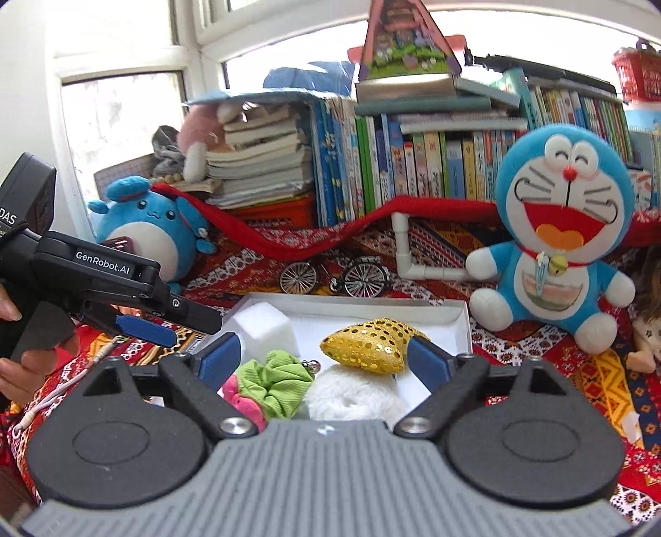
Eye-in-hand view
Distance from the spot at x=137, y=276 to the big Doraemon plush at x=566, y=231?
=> 0.361 m
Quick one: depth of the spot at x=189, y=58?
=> 0.659 m
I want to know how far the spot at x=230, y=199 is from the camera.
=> 0.527 m
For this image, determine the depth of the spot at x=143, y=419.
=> 0.050 m
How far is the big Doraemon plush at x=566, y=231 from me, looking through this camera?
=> 0.242 m
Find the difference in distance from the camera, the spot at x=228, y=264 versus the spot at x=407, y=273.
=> 0.103 m
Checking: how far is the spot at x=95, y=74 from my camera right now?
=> 0.429 m
